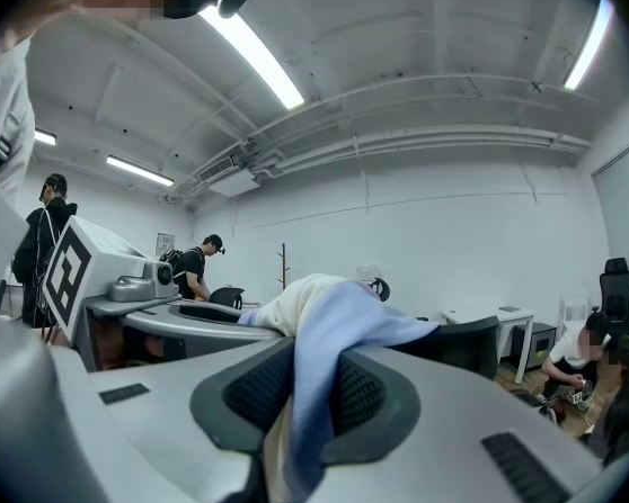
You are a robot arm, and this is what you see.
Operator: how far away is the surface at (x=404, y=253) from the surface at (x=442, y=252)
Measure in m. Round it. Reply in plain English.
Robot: approx 0.5 meters
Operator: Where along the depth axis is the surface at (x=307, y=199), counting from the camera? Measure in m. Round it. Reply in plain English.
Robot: The surface at (x=307, y=199) sits about 2.6 meters away.
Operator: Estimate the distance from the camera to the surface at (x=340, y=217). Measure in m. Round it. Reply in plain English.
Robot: 2.3 meters from the camera.
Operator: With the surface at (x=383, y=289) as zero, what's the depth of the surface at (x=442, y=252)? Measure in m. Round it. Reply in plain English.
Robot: Around 0.5 meters, I think.
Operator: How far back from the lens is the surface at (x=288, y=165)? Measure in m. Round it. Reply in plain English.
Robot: 2.3 meters from the camera.
